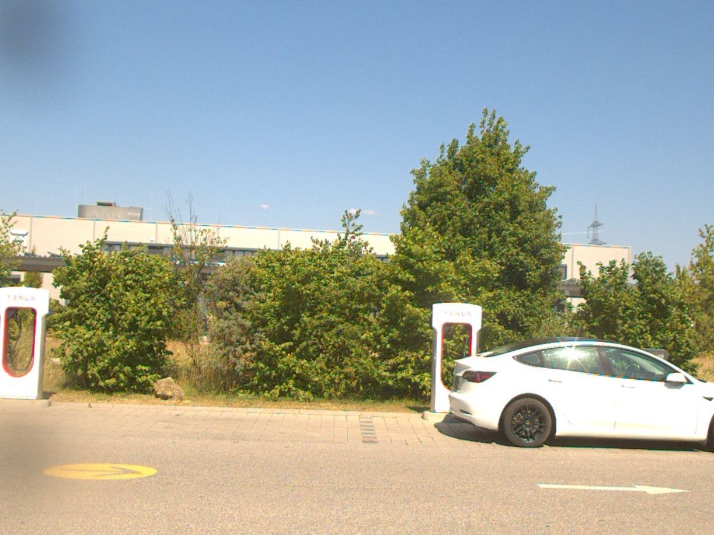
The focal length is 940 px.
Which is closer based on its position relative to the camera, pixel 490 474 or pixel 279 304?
pixel 490 474

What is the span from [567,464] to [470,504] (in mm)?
3220

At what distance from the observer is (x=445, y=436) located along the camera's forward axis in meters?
13.2

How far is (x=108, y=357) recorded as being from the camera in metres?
17.2

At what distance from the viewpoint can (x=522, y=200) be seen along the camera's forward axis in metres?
20.3

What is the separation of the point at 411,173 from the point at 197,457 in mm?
12766

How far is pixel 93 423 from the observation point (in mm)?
13291

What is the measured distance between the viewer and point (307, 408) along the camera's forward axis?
15329 millimetres

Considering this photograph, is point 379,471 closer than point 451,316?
Yes

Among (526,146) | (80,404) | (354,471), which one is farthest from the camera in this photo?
(526,146)

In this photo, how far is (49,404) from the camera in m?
15.0

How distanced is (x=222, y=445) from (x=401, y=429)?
11.0 ft

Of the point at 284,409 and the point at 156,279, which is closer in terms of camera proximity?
the point at 284,409

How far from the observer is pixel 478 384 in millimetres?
12921

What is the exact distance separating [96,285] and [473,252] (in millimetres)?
7626

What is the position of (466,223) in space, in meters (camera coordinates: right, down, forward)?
(2.36, -0.91, 20.36)

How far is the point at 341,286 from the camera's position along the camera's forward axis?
17.5m

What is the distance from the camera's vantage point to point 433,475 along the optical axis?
9.26 m

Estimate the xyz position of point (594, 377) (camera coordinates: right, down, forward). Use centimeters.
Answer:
(325, 143, 1284)

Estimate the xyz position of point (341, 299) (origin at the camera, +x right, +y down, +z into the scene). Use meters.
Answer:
(-0.28, 0.55, 17.22)

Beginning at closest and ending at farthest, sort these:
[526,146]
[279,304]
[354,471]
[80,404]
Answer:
[354,471] → [80,404] → [279,304] → [526,146]

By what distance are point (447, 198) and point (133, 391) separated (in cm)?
767

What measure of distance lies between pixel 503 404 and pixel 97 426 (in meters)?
5.56
